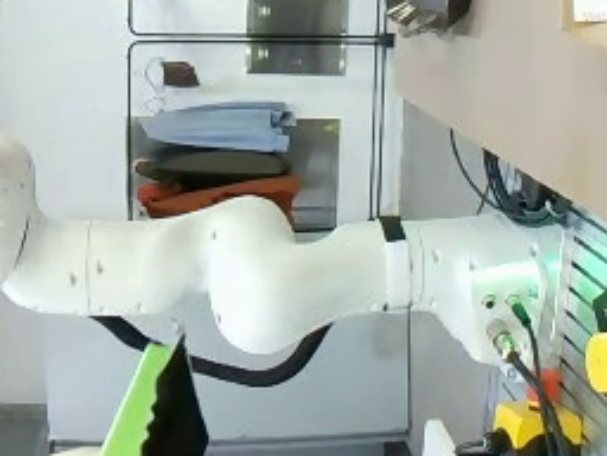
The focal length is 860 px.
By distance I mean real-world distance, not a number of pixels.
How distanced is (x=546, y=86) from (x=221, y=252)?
0.452 metres

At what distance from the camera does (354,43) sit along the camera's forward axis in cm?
426.5

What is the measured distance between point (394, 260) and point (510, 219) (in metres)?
0.150

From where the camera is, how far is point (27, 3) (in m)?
4.073

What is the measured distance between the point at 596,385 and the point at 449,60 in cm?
37.1

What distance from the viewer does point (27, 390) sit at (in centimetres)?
468.8

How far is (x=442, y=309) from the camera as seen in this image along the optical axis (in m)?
1.002

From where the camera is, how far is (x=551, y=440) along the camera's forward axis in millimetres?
911

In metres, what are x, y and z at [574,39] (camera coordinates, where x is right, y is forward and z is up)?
(0.193, 0.580, 0.133)

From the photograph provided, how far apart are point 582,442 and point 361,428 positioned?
381.2 centimetres

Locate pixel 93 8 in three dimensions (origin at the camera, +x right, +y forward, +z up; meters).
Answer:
(-1.063, 4.105, 1.060)

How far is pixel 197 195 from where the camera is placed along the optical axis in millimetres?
4160

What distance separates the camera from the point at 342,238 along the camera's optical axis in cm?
101.0

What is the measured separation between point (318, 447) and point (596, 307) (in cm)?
388.8

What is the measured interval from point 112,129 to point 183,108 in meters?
0.380

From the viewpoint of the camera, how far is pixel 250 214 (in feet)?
3.228

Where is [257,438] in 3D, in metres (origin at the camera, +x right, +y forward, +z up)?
(-0.266, 4.588, -1.138)

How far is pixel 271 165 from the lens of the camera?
4204 mm
